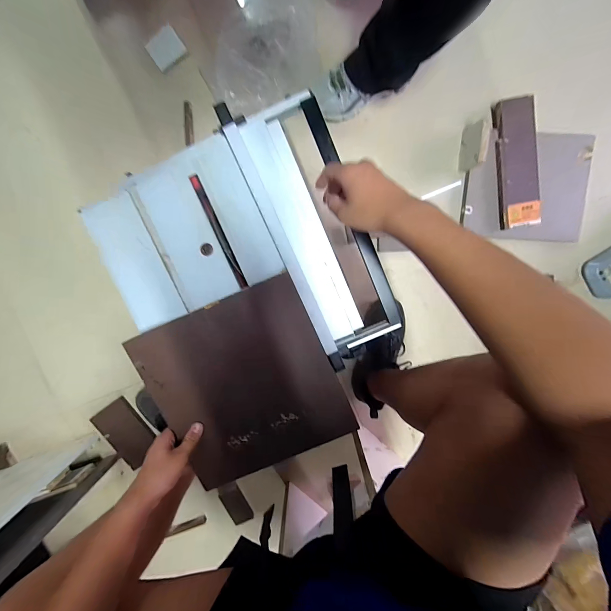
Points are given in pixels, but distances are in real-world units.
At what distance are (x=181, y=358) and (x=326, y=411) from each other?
259 mm

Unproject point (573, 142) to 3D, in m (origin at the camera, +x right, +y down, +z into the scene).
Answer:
(0.674, -0.410, 0.718)

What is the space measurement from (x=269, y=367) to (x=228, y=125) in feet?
1.251

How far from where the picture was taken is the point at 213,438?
499mm

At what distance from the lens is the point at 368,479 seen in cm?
59.6

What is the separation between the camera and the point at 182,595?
1.467 ft

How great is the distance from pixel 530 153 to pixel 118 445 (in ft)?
4.389

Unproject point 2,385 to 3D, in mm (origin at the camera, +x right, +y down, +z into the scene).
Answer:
(-1121, 296, 1054)

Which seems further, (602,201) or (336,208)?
(602,201)

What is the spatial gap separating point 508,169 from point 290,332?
67.0 cm

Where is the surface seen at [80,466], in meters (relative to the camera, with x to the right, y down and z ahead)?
(-0.609, 0.435, 0.773)

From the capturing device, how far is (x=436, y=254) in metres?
0.287

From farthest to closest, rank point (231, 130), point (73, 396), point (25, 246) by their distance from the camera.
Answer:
point (25, 246), point (73, 396), point (231, 130)

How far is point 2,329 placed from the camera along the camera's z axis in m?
1.086

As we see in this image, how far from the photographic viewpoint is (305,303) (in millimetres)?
458

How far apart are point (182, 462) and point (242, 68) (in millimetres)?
799

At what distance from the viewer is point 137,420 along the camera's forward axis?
830mm

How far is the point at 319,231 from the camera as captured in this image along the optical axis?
46.1cm

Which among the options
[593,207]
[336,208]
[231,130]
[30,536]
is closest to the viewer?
[336,208]

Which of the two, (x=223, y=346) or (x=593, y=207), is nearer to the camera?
(x=223, y=346)

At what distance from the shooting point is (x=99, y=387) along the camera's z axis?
916 mm

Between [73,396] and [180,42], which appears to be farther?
[73,396]

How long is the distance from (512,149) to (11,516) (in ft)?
4.499
